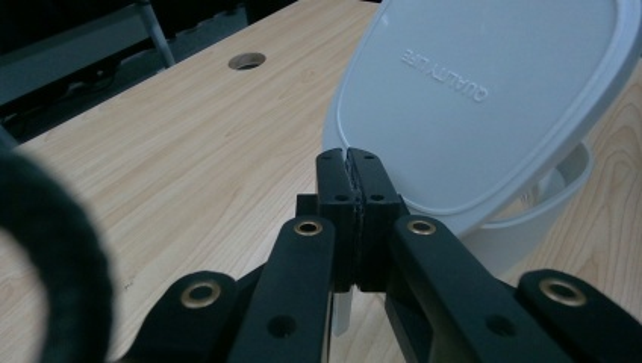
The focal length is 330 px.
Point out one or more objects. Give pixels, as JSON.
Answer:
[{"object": "container", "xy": [532, 220]}, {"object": "lid", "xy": [486, 99]}]

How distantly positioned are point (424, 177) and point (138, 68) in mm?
2211

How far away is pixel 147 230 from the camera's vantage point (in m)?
0.246

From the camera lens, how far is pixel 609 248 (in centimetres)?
20.4

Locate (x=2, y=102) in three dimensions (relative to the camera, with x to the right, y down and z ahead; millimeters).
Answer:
(-1241, -311, 1272)

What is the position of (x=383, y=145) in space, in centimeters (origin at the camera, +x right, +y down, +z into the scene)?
(2.4, -1.4, 12.6)

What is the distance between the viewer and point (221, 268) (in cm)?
21.8

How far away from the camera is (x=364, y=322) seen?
18.5cm

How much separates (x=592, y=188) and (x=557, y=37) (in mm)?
195

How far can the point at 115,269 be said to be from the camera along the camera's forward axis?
0.223 m

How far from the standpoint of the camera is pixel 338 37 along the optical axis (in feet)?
1.498

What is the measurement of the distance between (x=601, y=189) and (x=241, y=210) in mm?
265

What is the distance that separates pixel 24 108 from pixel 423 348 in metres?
2.117

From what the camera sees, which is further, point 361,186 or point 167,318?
point 361,186

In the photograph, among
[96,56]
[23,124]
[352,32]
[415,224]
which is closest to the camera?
[415,224]

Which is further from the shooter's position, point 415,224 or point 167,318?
point 415,224

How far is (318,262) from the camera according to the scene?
0.065m

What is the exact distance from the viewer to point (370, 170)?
9.7cm
